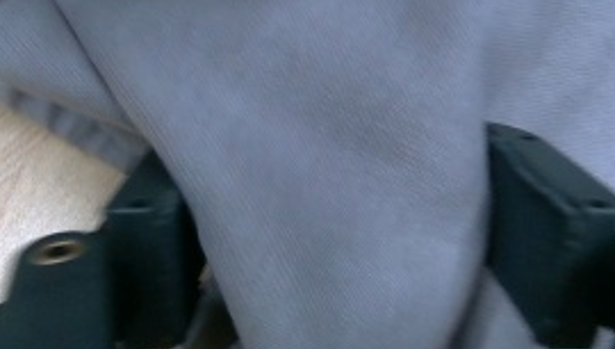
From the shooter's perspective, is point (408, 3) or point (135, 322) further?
point (408, 3)

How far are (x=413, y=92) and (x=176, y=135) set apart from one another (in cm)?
4.6

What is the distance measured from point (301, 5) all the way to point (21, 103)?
0.068 meters

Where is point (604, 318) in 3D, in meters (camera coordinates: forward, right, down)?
(0.074, 0.045, 0.022)

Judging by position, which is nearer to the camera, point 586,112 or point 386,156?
point 386,156

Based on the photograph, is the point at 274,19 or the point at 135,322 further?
the point at 274,19

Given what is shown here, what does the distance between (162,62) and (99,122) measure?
28 millimetres

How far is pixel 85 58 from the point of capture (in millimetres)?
101

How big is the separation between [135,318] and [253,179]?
0.095 feet

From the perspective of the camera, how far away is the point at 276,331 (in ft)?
0.253

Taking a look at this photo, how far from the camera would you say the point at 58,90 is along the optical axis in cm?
10.0

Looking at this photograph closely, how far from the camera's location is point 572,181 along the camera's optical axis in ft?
0.255

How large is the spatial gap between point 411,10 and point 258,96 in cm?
3.9

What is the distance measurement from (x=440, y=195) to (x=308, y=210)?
0.025 m

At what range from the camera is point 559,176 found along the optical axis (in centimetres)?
7.9

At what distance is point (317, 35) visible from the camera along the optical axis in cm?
9.8

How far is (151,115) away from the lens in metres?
0.087

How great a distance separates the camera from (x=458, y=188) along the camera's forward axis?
90 mm

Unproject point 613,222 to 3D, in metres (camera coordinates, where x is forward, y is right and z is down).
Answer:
(0.069, 0.043, 0.007)

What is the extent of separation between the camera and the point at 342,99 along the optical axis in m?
0.094

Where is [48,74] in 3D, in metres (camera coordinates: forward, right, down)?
(0.100, -0.053, -0.020)
